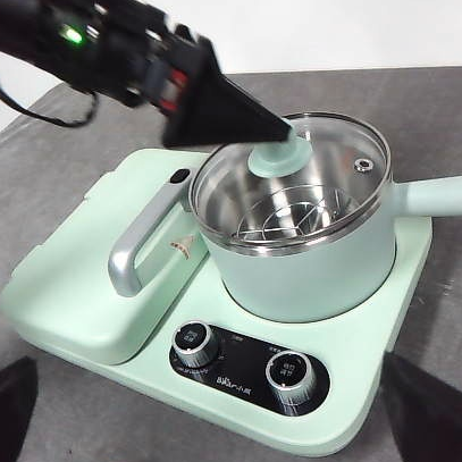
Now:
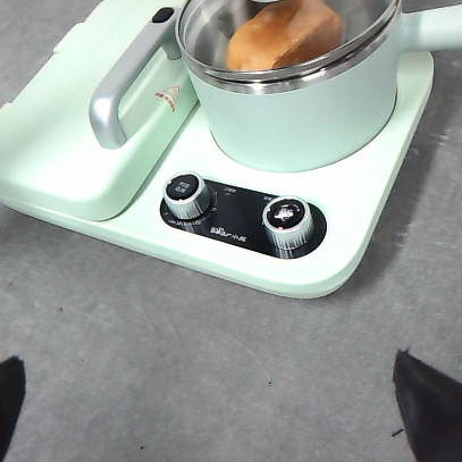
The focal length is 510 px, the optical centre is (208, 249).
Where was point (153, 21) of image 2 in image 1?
[171, 181]
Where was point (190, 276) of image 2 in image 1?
[198, 421]
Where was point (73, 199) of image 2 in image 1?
[88, 344]
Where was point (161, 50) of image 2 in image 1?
[178, 204]
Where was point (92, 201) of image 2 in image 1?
[105, 347]
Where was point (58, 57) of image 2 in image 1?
[87, 203]
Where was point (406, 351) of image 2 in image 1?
out of view
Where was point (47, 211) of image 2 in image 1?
[64, 352]
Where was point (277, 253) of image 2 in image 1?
[281, 409]
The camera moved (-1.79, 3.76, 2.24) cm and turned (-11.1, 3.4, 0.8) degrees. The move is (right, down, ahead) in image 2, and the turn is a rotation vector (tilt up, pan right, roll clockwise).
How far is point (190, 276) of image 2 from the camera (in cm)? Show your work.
Match in image 1: (198, 421)
Lens distortion: small
Corrected for the turn = (198, 421) rotated by (11.1, -3.4, -0.8) degrees = (170, 317)
Shift in y = 317 - 276 = 41 px
Pixels from centre = 317 - 249 = 68 px
Depth = (focal length · move down - pixels from centre · move ahead) / shift = (510 · 3.76 - 68 · 2.24) / 41 = (1917.6 - 152.32) / 41 = 1765.28 / 41 = 43.1 cm
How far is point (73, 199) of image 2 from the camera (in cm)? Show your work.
Match in image 1: (88, 344)
Lens distortion: small
Corrected for the turn = (88, 344) rotated by (11.1, -3.4, -0.8) degrees = (59, 247)
Shift in y = 247 - 199 = 48 px
Pixels from centre = 247 - 249 = -2 px
Depth = (focal length · move down - pixels from centre · move ahead) / shift = (510 · 3.76 - (-2) · 2.24) / 48 = (1917.6 - (-4.48)) / 48 = 1922.08 / 48 = 40.0 cm
